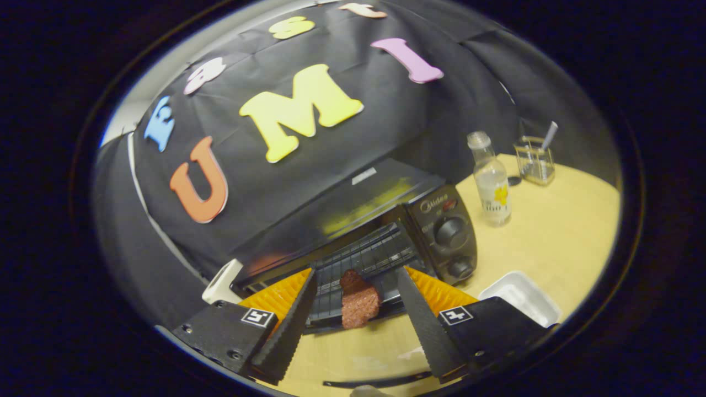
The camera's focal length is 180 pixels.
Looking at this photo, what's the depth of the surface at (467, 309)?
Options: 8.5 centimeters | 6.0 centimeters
6.0 centimeters
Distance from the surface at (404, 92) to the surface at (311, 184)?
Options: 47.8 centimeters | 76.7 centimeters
47.8 centimeters
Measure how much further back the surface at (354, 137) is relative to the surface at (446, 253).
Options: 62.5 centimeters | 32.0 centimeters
32.0 centimeters
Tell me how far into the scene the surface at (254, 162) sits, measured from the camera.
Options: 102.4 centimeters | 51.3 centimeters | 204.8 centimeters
51.3 centimeters
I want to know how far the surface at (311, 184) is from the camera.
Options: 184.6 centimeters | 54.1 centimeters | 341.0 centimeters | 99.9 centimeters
54.1 centimeters
